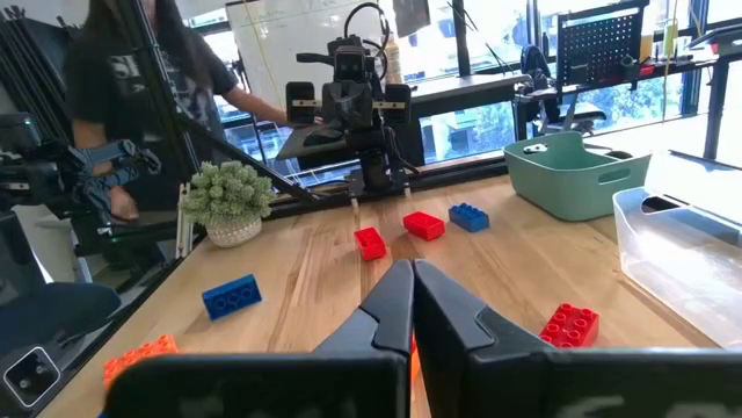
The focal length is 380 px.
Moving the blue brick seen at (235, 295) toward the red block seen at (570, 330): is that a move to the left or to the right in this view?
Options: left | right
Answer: right
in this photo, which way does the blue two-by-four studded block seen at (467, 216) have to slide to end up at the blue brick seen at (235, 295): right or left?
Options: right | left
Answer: left
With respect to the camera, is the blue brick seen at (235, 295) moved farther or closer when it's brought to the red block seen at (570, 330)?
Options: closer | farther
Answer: closer
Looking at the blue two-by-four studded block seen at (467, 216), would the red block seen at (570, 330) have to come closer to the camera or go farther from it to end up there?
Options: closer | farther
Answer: farther
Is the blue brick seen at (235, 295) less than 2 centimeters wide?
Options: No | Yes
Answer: No
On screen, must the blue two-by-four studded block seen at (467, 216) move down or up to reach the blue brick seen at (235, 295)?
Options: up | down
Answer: down
